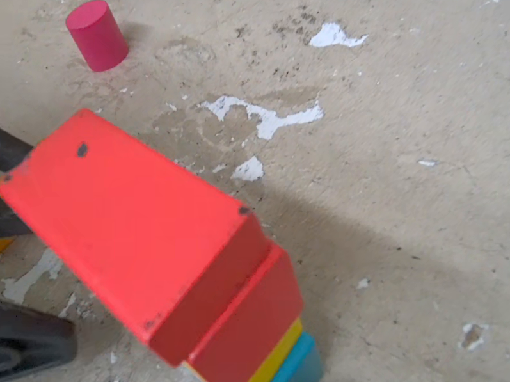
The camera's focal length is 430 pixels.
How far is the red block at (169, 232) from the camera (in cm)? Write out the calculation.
Actual span: about 2.8 cm
Edges: (103, 302), (213, 187)
Span in the image = sqrt((213 - 103)^2 + (302 - 187)^2) = 159 px
Distance from the camera = focal length * actual span / span in the image = 430 * 2.8 / 159 = 7.6 cm
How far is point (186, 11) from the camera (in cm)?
30.3
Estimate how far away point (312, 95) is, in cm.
22.4
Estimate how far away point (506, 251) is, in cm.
15.4
